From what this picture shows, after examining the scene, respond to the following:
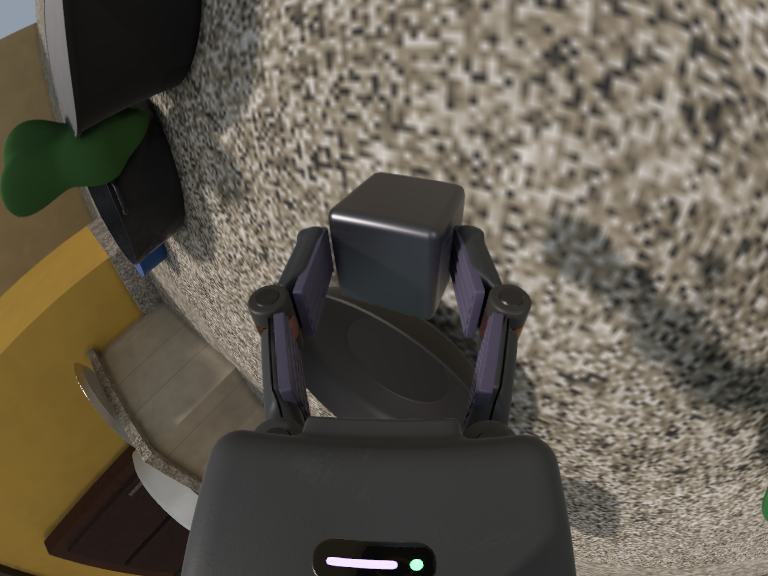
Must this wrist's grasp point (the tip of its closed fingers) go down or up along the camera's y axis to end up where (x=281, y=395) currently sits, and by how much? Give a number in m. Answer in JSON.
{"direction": "down", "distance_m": 0.039}

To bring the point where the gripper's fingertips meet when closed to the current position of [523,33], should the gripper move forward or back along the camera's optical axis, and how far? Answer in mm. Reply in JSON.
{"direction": "forward", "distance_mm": 45}

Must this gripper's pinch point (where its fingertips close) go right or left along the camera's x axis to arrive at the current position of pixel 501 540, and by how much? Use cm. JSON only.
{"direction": "right", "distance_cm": 1.6}

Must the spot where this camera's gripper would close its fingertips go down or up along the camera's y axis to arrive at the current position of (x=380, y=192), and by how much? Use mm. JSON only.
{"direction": "up", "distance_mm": 32}

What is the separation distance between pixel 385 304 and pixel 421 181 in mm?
61

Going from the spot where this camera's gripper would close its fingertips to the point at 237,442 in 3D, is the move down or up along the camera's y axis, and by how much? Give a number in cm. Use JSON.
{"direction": "down", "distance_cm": 4.0}

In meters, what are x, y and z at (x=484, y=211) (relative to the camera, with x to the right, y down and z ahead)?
(0.101, -0.077, 0.306)

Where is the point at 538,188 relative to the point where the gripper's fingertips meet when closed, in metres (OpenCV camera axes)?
(0.137, -0.080, 0.123)

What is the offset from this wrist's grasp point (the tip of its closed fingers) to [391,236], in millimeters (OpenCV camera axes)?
(0, -10, -14)

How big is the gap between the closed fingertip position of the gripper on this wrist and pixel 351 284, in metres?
0.024

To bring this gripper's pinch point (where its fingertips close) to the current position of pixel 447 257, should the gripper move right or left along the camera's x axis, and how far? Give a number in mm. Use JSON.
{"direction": "right", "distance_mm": 25}

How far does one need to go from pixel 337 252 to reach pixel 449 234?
1.93 inches

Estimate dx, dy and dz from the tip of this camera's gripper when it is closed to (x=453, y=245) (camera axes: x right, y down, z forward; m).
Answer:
(0.028, -0.008, 0.002)

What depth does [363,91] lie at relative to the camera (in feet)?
0.957

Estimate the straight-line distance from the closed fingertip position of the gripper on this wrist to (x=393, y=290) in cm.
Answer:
1.2

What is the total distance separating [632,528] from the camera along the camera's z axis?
49.0 centimetres

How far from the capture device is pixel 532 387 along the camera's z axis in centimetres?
41.3

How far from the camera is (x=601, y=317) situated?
0.291 meters

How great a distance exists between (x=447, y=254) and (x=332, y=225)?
0.050m

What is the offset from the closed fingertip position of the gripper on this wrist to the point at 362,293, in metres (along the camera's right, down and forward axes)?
(-0.013, 0.013, 0.015)
